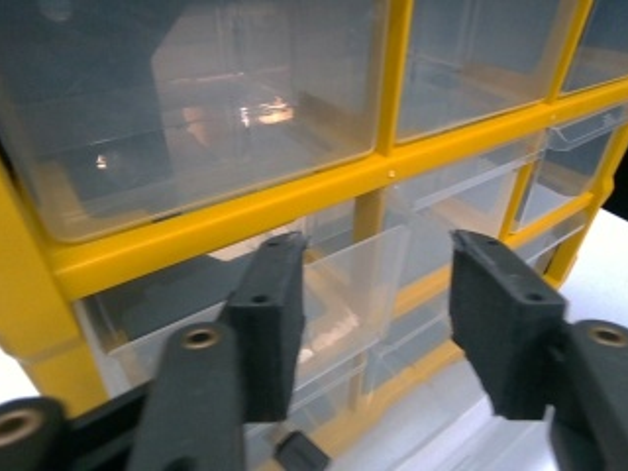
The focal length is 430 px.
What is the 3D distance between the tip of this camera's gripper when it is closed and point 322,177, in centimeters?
5.6

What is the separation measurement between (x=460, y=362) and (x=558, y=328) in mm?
300

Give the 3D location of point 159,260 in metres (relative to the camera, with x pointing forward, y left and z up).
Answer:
(0.131, 0.046, -0.007)

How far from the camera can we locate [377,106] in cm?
16.0

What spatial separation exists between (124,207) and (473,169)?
0.519 feet

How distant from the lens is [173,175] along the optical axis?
131 mm

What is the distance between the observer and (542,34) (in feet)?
0.64

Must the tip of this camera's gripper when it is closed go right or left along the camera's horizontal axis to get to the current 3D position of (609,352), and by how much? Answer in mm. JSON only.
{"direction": "right", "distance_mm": 26}

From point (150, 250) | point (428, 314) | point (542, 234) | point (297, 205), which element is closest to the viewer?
point (150, 250)

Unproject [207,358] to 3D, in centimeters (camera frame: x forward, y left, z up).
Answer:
(6.4, 1.6, -1.8)

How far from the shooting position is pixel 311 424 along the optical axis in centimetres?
27.2

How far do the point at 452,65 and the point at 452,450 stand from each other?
0.830 feet

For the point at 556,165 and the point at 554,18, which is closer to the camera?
the point at 554,18

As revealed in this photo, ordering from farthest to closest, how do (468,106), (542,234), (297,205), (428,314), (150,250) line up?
1. (542,234)
2. (428,314)
3. (468,106)
4. (297,205)
5. (150,250)

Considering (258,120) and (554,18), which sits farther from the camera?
(554,18)

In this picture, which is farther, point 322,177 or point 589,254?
point 589,254

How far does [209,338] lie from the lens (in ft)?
0.23

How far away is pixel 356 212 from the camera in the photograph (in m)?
0.19

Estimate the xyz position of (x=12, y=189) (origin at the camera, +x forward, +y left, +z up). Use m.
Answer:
(0.101, 0.068, 0.010)

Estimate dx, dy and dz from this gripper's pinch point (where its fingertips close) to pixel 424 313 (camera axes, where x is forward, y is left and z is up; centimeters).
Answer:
(15.3, -5.2, -4.2)

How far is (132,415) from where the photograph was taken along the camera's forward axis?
0.225ft

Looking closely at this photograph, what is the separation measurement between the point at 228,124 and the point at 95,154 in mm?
38

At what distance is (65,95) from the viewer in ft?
0.35

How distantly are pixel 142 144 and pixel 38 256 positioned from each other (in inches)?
1.53

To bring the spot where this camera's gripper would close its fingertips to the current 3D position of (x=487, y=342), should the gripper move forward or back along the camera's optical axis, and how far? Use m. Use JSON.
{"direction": "back", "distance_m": 0.029}

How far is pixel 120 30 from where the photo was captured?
10.8cm

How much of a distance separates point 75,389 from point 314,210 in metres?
0.09
